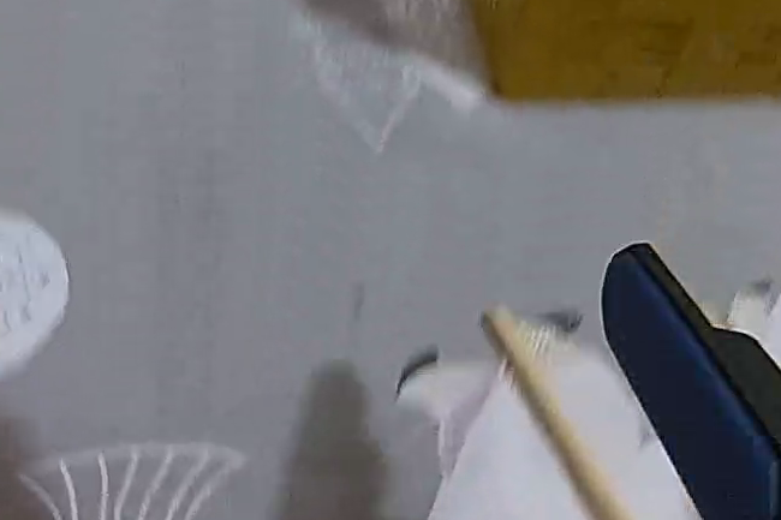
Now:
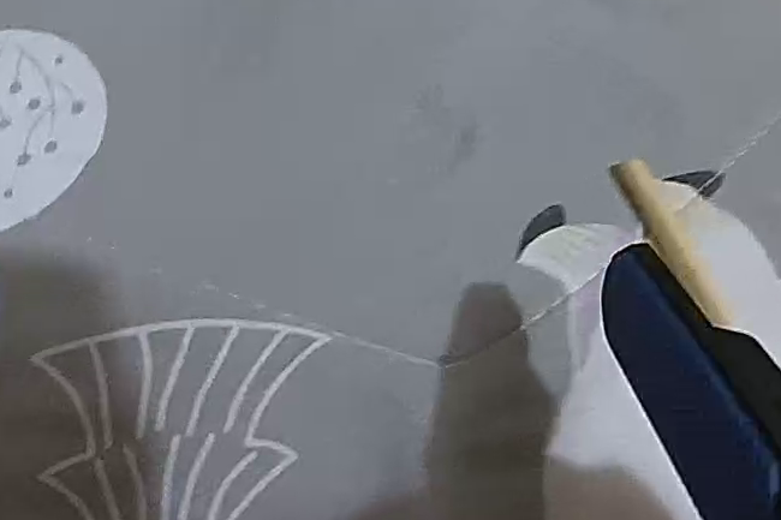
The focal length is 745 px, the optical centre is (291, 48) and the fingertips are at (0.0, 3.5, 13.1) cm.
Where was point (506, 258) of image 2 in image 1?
[389, 391]
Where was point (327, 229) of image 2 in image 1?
[244, 375]
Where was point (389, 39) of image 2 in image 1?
[296, 218]
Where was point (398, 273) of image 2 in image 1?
[300, 407]
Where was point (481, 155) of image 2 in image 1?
[371, 308]
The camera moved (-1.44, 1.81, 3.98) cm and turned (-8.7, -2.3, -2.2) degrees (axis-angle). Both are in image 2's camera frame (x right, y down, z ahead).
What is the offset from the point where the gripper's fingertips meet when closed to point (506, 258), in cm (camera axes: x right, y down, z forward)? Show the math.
In image 1: (389, 391)
Lens distortion: large, but it has little effect on this depth
Without the rotation = (389, 391) rotated by (8.7, 2.3, 2.2) degrees = (403, 267)
Disparity in x = 403 − 506 = -103 px
Pixels from centre = 403 − 291 = 112 px
Depth = (focal length × move right − pixels from centre × move ahead) ÷ disparity = (745 × (-1.44) − 112 × 3.98) ÷ (-103) = (-1072.8 − 445.76) ÷ (-103) = -1518.56 ÷ (-103) = 14.7 cm
Right of the camera ≈ 4.5 cm
Down from the camera ≈ 4.4 cm
From the fingertips = (right, down, depth) − fingertips = (4.5, 4.4, 14.7) − (0.0, 3.5, 13.1) = (4.5, 0.9, 1.6) cm
If I closed now, would that point be between the fingertips? maybe
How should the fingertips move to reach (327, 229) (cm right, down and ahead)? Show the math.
In image 1: (244, 375)
Lens distortion: too large to triangulate
Depth ≈ 14.3 cm
Right of the camera = (x − centre x) × depth ÷ focal length = (327 − 291) × 14.3 ÷ 745 = 0.7 cm
Down from the camera = (y − centre y) × depth ÷ focal length = (229 − 48) × 14.3 ÷ 745 = 3.5 cm
From the fingertips = (right, down, depth) − fingertips = (0.7, 3.5, 14.3) − (0.0, 3.5, 13.1) = (0.7, 0.0, 1.2) cm
If I closed now, would that point be between the fingertips? maybe
